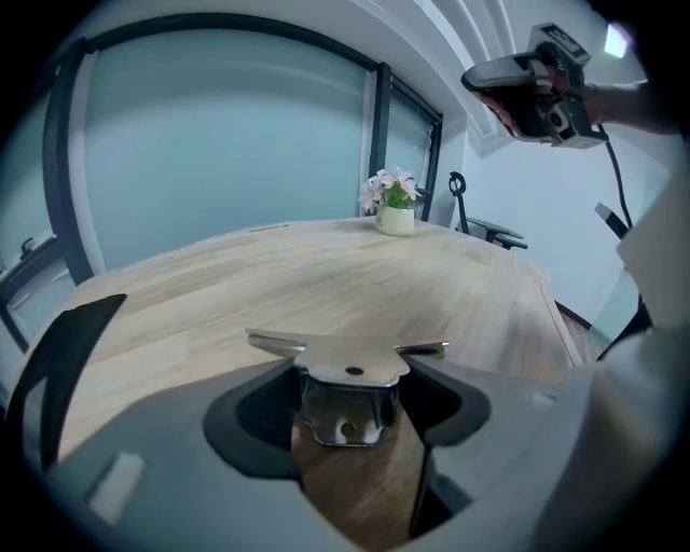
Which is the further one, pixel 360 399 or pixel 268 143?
pixel 268 143

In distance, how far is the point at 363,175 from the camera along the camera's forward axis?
3.190ft

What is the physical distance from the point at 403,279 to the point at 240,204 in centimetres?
78.9

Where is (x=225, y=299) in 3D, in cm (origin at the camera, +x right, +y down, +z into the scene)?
(-14.0, 2.6, 16.1)

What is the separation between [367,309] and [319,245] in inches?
8.24

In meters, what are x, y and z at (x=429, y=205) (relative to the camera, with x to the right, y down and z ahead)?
(0.873, -0.753, 1.520)

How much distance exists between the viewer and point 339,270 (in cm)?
23.8

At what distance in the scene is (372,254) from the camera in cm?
30.1

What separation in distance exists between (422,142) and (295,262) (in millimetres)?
1735

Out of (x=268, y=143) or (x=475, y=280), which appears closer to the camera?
(x=475, y=280)

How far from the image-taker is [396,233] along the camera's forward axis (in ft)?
1.415

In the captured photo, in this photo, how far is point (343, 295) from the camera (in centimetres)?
18.3

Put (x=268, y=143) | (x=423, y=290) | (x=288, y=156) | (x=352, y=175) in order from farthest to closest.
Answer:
1. (x=352, y=175)
2. (x=288, y=156)
3. (x=268, y=143)
4. (x=423, y=290)

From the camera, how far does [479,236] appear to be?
143.1cm

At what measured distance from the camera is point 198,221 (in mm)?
549

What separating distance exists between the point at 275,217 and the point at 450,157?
165.6 cm

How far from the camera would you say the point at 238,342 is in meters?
0.115

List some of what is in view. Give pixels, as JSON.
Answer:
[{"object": "shiny metal clip", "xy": [346, 360]}]
